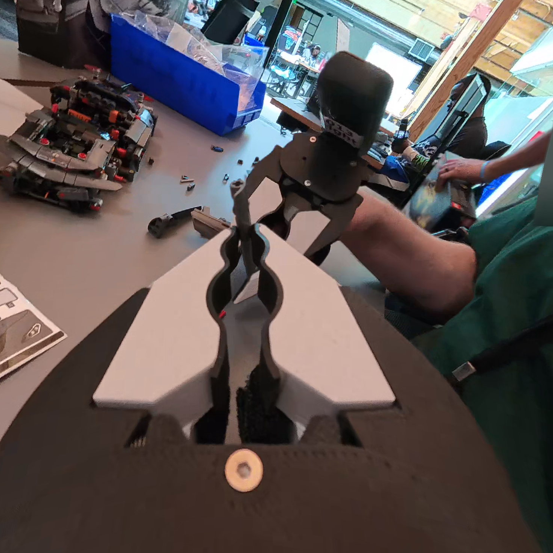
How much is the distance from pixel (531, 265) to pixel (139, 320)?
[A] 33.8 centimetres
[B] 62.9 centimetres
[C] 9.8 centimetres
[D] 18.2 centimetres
A
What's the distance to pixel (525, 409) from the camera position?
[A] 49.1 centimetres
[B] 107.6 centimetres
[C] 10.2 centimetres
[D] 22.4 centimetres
D
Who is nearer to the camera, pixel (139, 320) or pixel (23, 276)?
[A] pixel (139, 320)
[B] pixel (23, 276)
A
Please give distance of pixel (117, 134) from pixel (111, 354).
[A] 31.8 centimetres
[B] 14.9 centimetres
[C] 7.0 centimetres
A
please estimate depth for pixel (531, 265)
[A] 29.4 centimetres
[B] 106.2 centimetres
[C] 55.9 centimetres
A
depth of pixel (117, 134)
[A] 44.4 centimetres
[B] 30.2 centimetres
B
